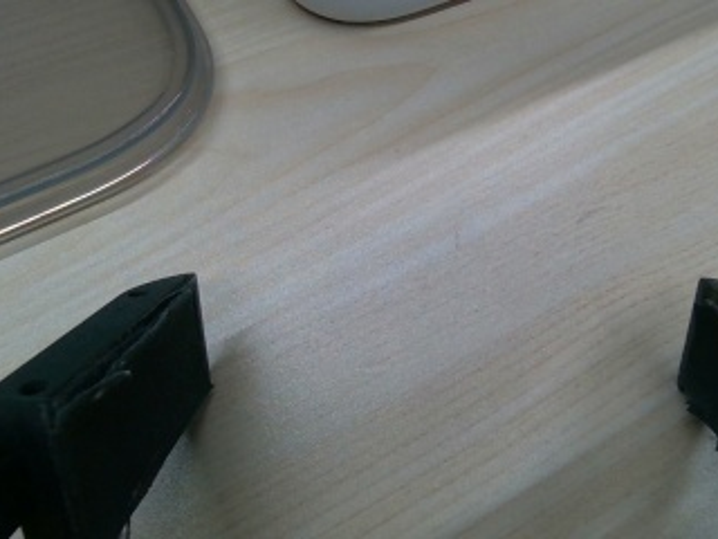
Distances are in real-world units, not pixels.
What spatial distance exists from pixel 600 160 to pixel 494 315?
50 mm

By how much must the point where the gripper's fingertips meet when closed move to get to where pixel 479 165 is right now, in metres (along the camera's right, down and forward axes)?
(0.010, -0.033, 0.004)

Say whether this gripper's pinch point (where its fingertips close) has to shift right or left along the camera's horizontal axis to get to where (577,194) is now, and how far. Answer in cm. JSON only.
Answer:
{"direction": "right", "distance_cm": 3.2}

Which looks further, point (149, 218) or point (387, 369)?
point (149, 218)

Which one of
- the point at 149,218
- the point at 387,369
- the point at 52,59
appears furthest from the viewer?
the point at 52,59

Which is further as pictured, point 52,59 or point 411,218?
point 52,59

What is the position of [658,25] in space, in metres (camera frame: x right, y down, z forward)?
(0.087, -0.071, 0.134)

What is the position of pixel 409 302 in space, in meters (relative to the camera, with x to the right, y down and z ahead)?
(0.011, 0.007, 0.103)

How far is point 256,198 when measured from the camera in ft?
0.385

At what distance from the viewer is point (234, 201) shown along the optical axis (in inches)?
4.63

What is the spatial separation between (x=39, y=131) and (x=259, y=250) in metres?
0.068

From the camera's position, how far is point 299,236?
0.367 ft

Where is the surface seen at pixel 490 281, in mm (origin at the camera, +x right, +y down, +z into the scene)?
(28, 3, 103)

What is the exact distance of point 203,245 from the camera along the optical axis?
0.113m

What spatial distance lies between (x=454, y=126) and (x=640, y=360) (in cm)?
7.0

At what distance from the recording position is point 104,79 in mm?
135

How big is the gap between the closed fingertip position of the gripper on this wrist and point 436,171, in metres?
0.031

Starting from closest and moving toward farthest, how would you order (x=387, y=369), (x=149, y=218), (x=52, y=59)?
(x=387, y=369)
(x=149, y=218)
(x=52, y=59)

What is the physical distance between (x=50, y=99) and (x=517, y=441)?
5.54 inches

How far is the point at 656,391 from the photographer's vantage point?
0.295 feet

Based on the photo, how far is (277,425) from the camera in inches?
3.70

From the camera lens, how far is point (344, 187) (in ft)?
0.383

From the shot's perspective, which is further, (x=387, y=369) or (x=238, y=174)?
(x=238, y=174)

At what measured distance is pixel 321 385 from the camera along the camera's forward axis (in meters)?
0.097

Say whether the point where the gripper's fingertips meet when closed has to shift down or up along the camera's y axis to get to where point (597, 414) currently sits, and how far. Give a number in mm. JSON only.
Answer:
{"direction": "down", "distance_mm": 20}

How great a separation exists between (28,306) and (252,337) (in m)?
0.050

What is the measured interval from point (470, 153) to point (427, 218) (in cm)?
2.2
